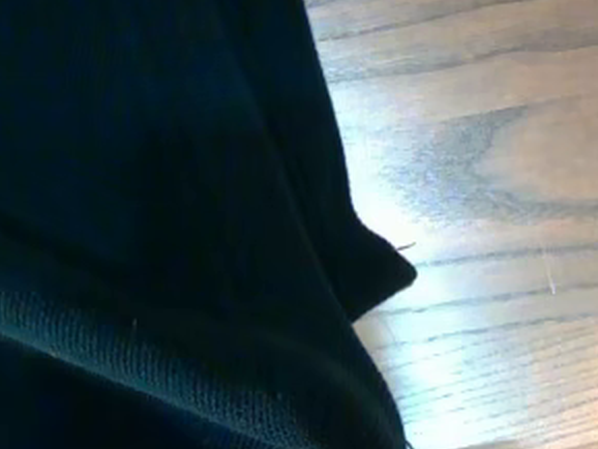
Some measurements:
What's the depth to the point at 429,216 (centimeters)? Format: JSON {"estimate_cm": 21.2}
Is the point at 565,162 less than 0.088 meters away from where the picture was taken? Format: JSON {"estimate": false}
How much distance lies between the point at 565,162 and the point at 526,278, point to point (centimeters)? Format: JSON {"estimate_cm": 4.8}
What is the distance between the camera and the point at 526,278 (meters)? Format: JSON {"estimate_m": 0.230}
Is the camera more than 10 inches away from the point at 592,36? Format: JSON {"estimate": false}
